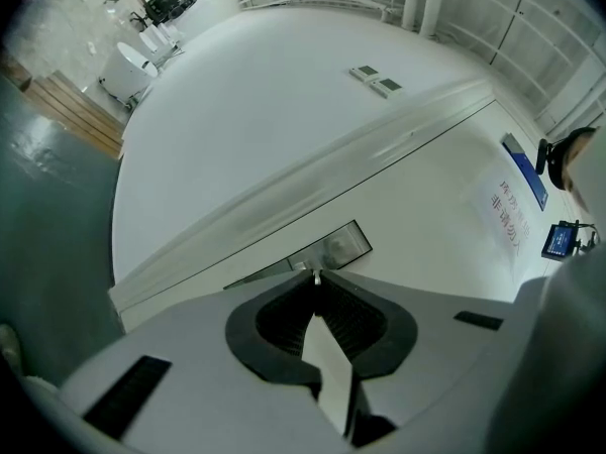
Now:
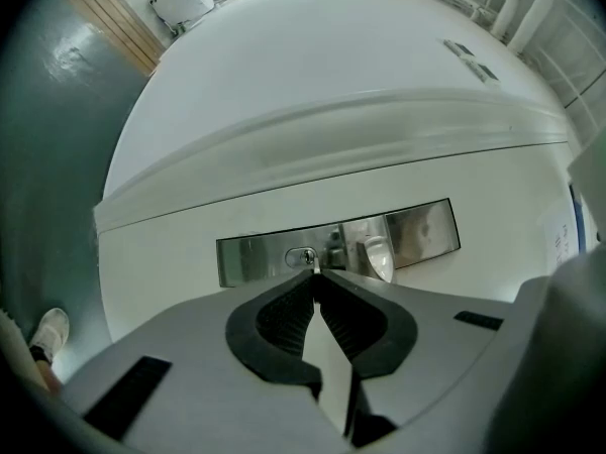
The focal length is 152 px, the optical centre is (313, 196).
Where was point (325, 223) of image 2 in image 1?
[285, 257]
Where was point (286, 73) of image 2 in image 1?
[236, 158]
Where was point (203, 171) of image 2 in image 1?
[205, 243]
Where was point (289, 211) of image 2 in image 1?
[263, 255]
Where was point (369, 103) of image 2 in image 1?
[290, 174]
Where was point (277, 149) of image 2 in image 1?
[245, 220]
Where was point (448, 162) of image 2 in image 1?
[356, 191]
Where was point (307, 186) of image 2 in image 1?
[269, 237]
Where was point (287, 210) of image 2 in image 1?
[262, 255]
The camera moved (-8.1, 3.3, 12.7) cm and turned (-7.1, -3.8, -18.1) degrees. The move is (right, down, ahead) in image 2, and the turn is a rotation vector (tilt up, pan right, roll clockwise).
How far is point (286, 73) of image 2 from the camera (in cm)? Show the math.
In image 1: (236, 158)
Lens distortion: too large to triangulate
Depth ≈ 24.3 cm
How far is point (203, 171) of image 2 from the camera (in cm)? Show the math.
In image 1: (205, 243)
Lens distortion: too large to triangulate
Depth ≈ 21.6 cm
